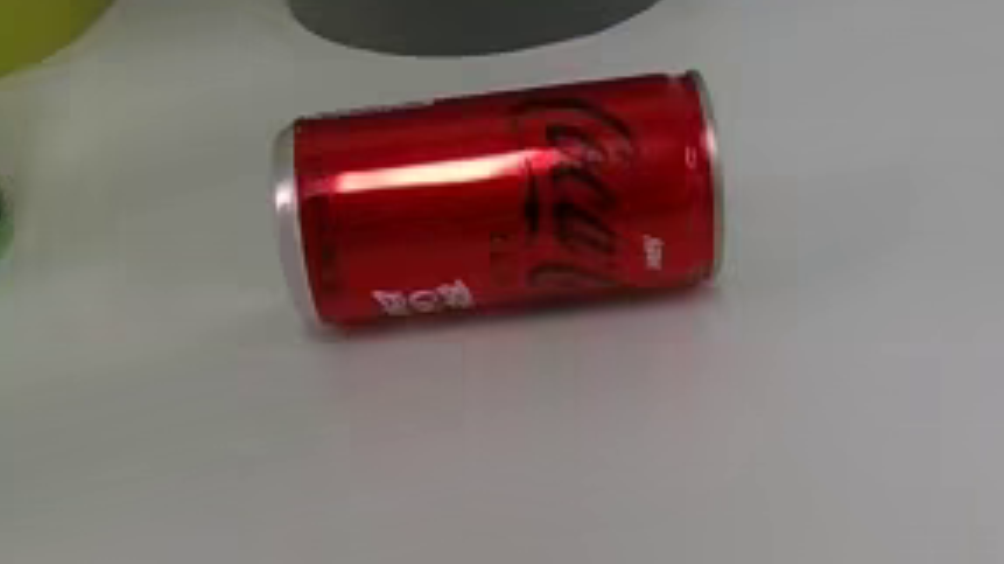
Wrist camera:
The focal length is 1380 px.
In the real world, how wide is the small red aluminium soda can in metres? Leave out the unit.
0.051
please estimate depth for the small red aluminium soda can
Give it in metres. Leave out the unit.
0.319
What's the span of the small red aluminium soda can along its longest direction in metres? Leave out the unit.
0.103
